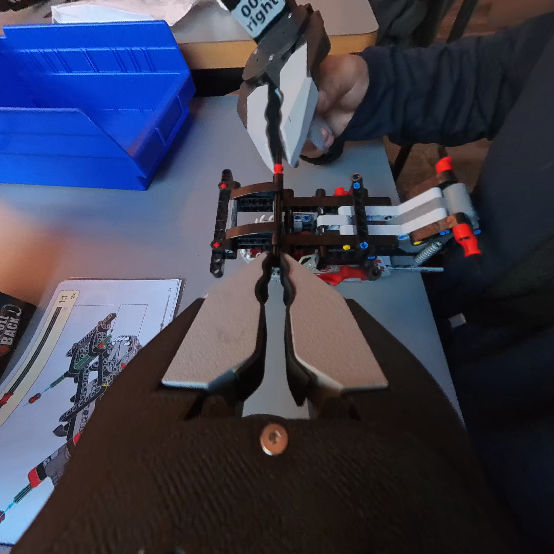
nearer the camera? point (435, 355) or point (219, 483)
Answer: Pretty sure it's point (219, 483).
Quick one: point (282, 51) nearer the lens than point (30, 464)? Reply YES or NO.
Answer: NO
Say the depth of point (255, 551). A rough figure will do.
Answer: 4 centimeters from the camera.
